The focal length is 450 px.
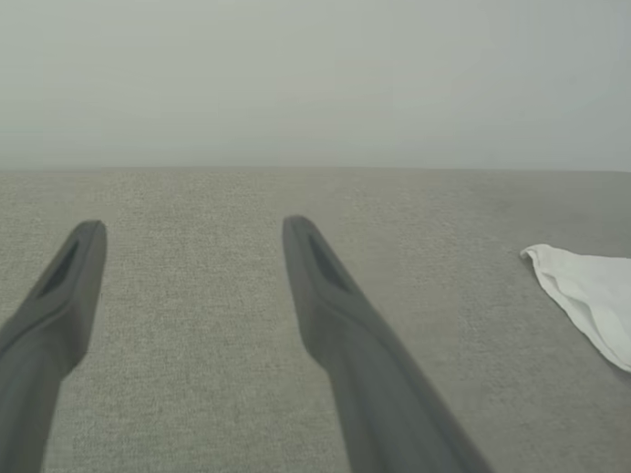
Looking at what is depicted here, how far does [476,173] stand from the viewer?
0.50m

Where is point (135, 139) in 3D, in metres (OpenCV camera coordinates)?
(-0.224, -0.121, 0.527)

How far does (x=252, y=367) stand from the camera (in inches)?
9.17

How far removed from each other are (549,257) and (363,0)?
34.3cm

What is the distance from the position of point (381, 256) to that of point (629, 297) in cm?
17.0

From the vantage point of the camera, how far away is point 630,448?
25.3 cm

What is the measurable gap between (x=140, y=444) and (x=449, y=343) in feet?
0.58

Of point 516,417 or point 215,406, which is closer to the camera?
point 215,406

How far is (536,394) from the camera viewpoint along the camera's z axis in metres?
0.27

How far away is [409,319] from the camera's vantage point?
0.945 ft

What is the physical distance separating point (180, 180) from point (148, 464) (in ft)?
0.80

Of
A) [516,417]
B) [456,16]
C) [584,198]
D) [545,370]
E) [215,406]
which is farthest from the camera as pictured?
[456,16]

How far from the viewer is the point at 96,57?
453mm

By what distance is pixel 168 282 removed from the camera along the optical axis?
10.48 inches

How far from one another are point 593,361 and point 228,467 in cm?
22.1

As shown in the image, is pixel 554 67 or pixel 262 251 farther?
pixel 554 67

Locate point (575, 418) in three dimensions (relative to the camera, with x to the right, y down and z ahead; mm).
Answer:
(128, 91, 260)

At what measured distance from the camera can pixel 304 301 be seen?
0.09 m

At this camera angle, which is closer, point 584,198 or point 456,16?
point 584,198

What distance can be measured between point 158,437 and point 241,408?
0.131ft

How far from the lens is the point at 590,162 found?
817mm

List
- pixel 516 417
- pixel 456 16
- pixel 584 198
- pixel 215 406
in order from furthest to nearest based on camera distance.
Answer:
pixel 456 16, pixel 584 198, pixel 516 417, pixel 215 406

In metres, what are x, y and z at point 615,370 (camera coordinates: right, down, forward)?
(0.167, 0.075, 0.295)
